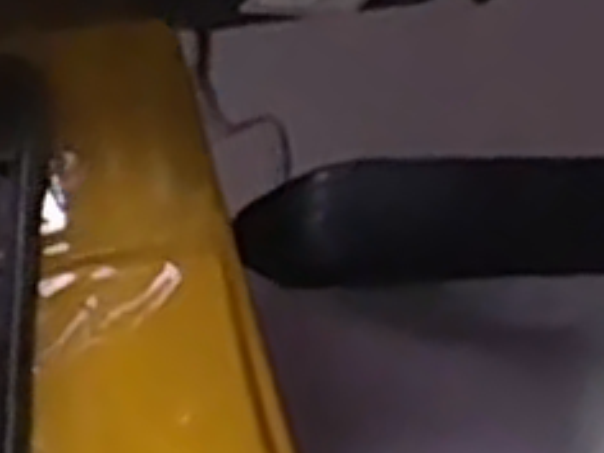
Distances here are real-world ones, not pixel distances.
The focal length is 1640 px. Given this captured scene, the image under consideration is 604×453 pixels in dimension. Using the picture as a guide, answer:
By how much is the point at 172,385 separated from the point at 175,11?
0.290ft

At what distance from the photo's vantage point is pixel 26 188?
39.1cm

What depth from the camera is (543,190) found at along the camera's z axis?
0.59 metres

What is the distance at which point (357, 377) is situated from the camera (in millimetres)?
552

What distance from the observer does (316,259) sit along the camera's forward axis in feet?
1.90

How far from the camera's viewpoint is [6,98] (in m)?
0.40

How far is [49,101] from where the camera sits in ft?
1.31

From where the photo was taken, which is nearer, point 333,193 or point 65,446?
point 65,446

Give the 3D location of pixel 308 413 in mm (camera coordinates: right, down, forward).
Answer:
(2, 61, 538)

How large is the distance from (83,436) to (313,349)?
0.605 feet

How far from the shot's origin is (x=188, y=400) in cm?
38.6

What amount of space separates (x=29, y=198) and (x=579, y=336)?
277 mm

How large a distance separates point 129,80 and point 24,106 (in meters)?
0.03

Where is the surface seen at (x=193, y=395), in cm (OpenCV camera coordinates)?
(-2.6, 4.0, 38.6)

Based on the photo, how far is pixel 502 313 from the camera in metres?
0.60

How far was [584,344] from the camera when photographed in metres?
0.60

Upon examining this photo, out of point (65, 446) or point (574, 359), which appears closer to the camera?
point (65, 446)

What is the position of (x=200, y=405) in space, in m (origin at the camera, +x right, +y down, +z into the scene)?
(-0.024, 0.042, 0.386)

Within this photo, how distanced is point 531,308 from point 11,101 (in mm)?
270

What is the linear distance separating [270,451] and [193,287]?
0.04 metres
